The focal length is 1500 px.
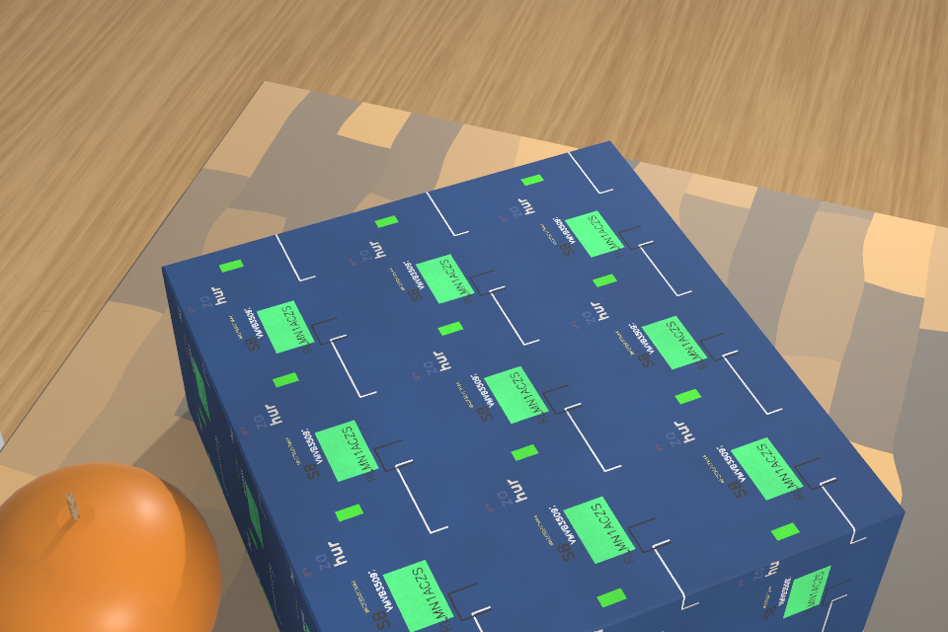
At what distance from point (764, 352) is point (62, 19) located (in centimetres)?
171.2

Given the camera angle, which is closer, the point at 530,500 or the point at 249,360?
the point at 530,500

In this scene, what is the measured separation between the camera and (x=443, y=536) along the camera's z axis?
1.469 ft

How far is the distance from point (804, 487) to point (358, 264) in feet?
0.566

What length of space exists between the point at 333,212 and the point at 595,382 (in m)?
0.211

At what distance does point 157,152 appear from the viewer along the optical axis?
6.022 feet

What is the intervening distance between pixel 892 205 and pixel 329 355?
4.594 ft

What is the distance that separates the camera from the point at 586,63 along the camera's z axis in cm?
197.2

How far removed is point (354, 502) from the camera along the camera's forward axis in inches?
17.96

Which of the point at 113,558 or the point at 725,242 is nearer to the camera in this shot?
the point at 113,558

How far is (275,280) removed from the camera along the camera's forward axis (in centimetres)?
52.3

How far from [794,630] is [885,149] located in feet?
4.803

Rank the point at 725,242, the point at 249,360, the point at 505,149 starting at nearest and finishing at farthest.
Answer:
the point at 249,360, the point at 725,242, the point at 505,149

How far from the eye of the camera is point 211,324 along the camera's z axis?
1.667ft

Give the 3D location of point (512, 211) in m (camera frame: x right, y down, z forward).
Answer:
(0.014, -0.038, 0.550)

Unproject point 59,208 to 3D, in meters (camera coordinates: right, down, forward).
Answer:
(-0.486, -0.126, 1.762)

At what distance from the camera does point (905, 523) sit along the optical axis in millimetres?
548

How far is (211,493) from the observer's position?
55.5 centimetres

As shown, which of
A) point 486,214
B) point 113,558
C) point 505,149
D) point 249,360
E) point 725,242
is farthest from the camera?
point 505,149

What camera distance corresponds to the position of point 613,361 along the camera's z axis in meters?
0.498

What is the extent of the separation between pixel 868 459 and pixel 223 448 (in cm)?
24.2

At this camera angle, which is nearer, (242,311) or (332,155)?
(242,311)

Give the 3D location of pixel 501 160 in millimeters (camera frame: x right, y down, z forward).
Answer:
(12, -72, 690)
